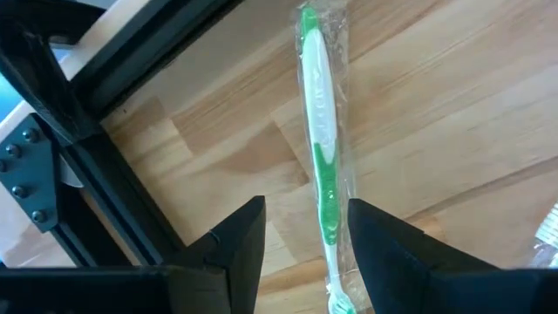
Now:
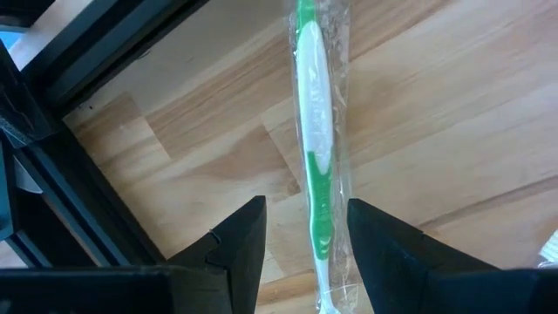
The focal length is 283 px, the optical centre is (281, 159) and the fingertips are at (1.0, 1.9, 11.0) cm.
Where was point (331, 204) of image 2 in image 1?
[338, 191]
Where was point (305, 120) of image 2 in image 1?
[311, 116]
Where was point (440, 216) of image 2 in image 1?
[439, 202]
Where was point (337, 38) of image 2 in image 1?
[338, 43]
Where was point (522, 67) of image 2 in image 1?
[506, 61]
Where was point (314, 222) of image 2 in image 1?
[322, 210]
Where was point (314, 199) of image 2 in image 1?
[321, 188]
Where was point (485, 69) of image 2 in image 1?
[472, 65]
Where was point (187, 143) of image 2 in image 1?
[207, 140]
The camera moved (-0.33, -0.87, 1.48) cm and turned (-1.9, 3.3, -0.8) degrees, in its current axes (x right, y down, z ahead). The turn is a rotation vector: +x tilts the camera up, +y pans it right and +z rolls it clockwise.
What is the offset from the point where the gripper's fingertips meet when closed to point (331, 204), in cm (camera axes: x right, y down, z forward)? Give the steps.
In image 1: (338, 191)
Lens distortion: small
Without the rotation = (338, 191) rotated by (1.9, -3.3, 0.8) degrees = (321, 182)
Shift in y = 182 - 204 = -22 px
Pixels from centre = 182 - 159 = 23 px
Depth = (focal length * move down - pixels from centre * move ahead) / shift = (283 * (-0.87) - 23 * 1.48) / (-22) = (-246.21 - 34.04) / (-22) = -280.25 / (-22) = 12.7 cm
Right of the camera = (x - centre x) * depth / focal length = (331 - 281) * 12.7 / 283 = 2.2 cm
Down from the camera = (y - centre y) * depth / focal length = (204 - 159) * 12.7 / 283 = 2.0 cm
From the fingertips = (right, down, depth) - fingertips = (2.2, 2.0, 12.7) - (1.0, 1.9, 11.0) = (1.2, 0.1, 1.7) cm
Would closing now pinch that exact spot? no
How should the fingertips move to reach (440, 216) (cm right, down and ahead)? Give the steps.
In image 1: (439, 202)
Lens distortion: small
Without the rotation = (439, 202) rotated by (1.9, -3.3, 0.8) degrees = (417, 193)
Shift in x = 417 - 440 = -23 px
Pixels from centre = 417 - 281 = 136 px
Depth = (focal length * move right - pixels from centre * move ahead) / shift = (283 * (-0.33) - 136 * 1.48) / (-23) = (-93.39 - 201.28) / (-23) = -294.67 / (-23) = 12.8 cm
Right of the camera = (x - centre x) * depth / focal length = (440 - 281) * 12.8 / 283 = 7.2 cm
Down from the camera = (y - centre y) * depth / focal length = (216 - 159) * 12.8 / 283 = 2.6 cm
From the fingertips = (right, down, depth) - fingertips = (7.2, 2.6, 12.8) - (1.0, 1.9, 11.0) = (6.2, 0.7, 1.8) cm
Would closing now pinch that exact spot? no
